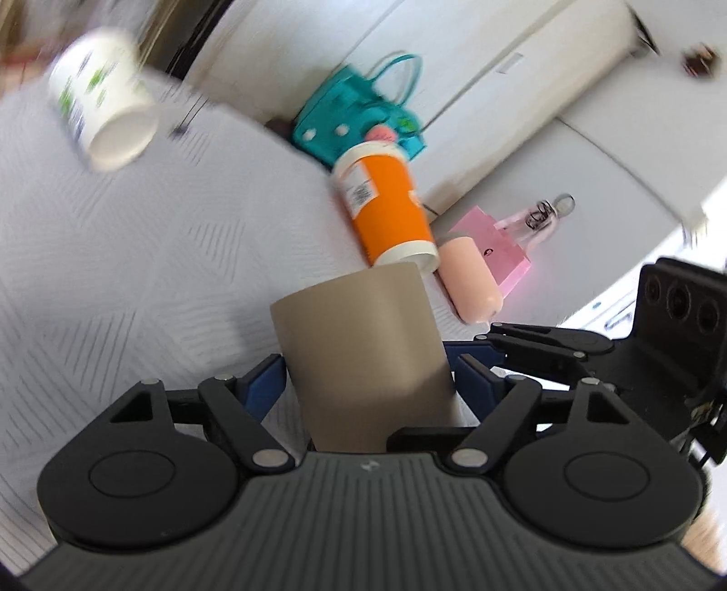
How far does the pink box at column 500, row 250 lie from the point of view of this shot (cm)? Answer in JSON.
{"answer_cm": 97.3}
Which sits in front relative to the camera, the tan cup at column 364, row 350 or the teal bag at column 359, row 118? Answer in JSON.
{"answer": "tan cup"}
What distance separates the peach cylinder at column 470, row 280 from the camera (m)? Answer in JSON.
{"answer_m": 0.396}
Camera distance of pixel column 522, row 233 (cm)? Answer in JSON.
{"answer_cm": 96.9}
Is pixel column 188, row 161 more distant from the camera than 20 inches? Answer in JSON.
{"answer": false}
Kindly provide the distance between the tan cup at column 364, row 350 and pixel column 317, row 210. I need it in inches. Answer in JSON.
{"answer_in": 8.8}
